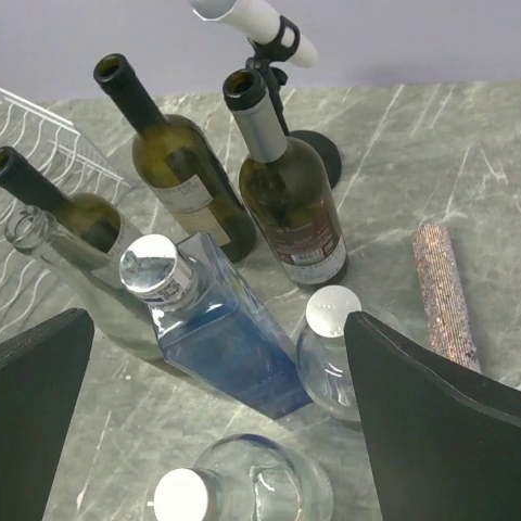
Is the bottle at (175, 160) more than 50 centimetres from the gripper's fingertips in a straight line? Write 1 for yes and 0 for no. 0
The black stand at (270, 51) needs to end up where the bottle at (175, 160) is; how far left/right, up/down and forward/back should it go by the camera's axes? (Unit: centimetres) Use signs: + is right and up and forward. [-9.0, -11.6, -3.8]
